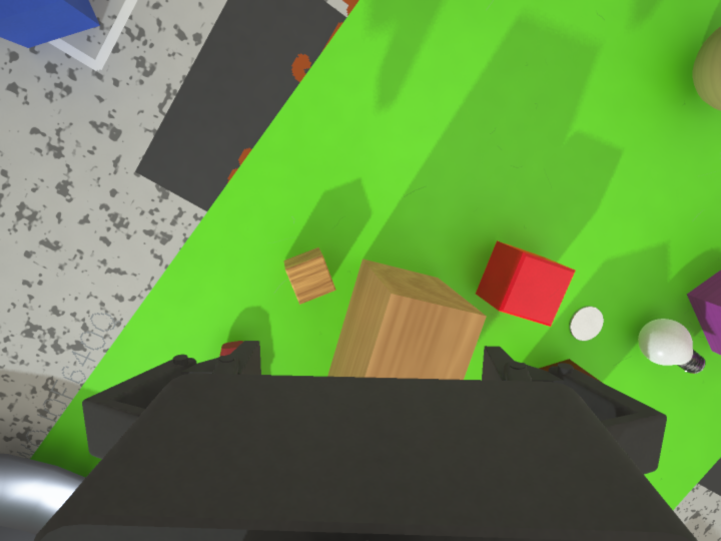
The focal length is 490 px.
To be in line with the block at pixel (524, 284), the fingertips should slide 2.7 inches right.
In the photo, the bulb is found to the right of the gripper.
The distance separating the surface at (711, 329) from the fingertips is 8.3 inches.
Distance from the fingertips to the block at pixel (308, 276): 2.0 inches.
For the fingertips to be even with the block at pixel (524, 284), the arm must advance 1.9 inches.
